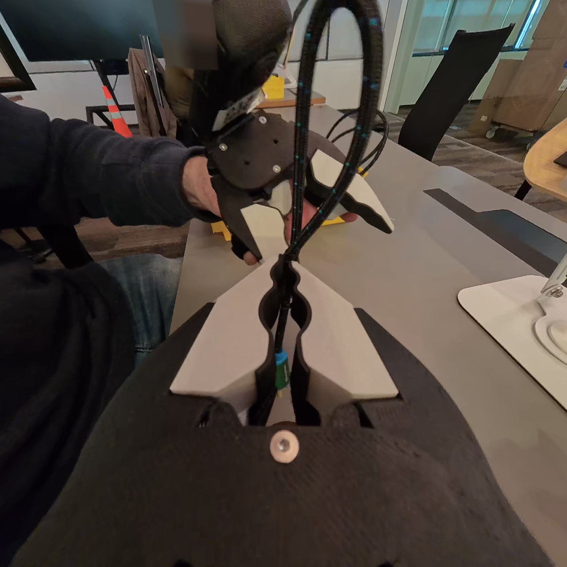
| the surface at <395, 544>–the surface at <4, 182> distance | 421 mm |
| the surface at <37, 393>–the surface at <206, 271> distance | 243 mm |
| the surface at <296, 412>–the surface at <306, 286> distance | 191 mm |
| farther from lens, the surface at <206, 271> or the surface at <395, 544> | The surface at <206, 271> |
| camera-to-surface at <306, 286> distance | 107 mm |
